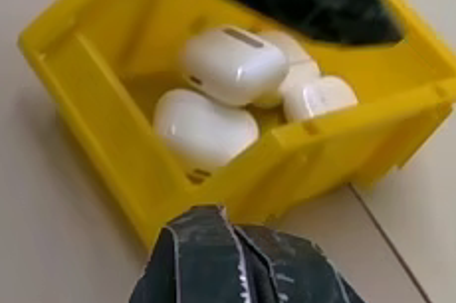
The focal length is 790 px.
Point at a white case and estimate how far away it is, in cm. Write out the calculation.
Position in the image: (234, 62)
Edge pixels: (191, 40), (276, 91)
Size in pixels = sqrt((276 - 191)^2 + (91 - 40)^2) = 99 px
Real size ≈ 4.8 cm
Distance from the camera = focal length * real size / size in pixels = 790 * 4.8 / 99 = 38.3 cm
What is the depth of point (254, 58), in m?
0.380
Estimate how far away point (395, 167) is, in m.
0.435
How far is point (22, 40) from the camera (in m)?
0.333
